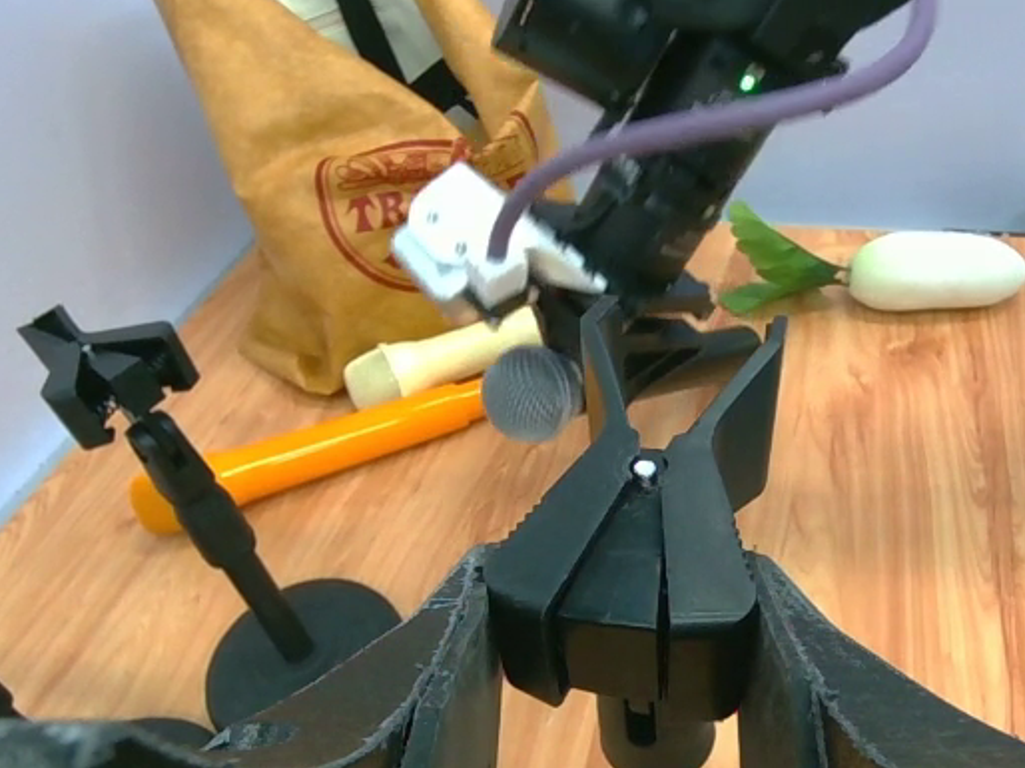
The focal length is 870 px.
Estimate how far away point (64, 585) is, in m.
0.534
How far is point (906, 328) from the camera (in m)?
0.643
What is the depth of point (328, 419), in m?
0.619
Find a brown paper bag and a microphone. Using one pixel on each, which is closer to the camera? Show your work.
Brown paper bag: at (334, 140), depth ~ 58.0 cm
Microphone: at (533, 380), depth ~ 43.8 cm
Compare the depths: 43.8 < 58.0
Closer: microphone
